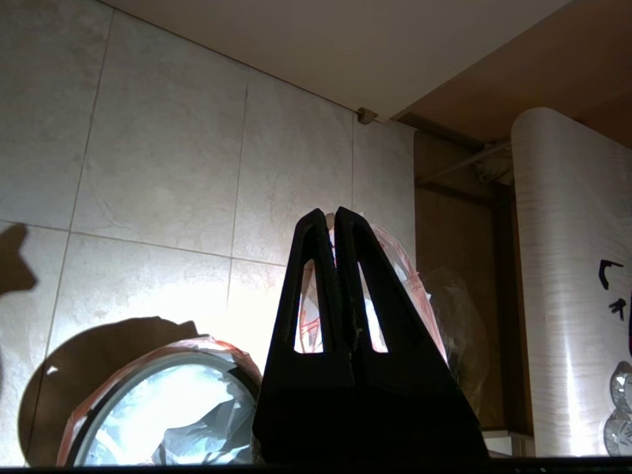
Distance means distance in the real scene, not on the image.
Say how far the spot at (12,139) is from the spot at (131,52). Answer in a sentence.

I'd say 313 millimeters.

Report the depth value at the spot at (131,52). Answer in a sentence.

Its depth is about 897 millimeters.

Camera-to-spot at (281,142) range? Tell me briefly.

1049 millimeters, roughly.

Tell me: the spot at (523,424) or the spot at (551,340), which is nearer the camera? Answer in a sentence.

The spot at (551,340) is nearer.

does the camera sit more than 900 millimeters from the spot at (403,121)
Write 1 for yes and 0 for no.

1

